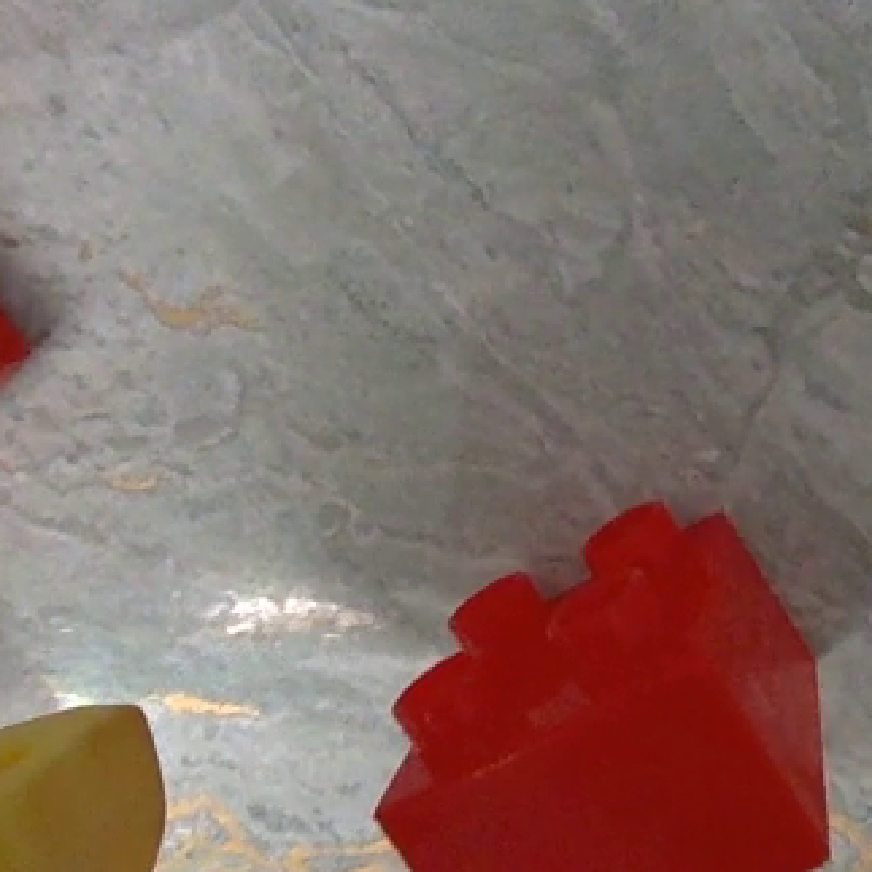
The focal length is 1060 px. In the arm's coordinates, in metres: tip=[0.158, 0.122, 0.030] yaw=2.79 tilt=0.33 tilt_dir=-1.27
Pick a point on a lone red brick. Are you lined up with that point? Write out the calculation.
Lone red brick: at (608, 786)
Going straight down, the gripper lands at: (601, 754)
Offset right in the image ≈ 0.002 m
Offset up in the image ≈ 0.003 m
Image right, in the arm's axes = (cos(yaw), sin(yaw)) = (cos(2.79), sin(2.79)) = (-0.939, 0.344)
Image up, in the arm's axes = (-sin(yaw), cos(yaw)) = (-0.344, -0.939)
Move = offset right · image right + offset up · image up = 0.002 · (-0.939, 0.344) + 0.003 · (-0.344, -0.939) = (-0.003, -0.002) m
New position = tip + move = (0.158, 0.122) + (-0.003, -0.002) = (0.155, 0.120) m
Length of the move = √((-0.003)² + (-0.002)²) = 0.004 m
Lined up (within 0.02 m)? 0.004 < 0.02, so yes
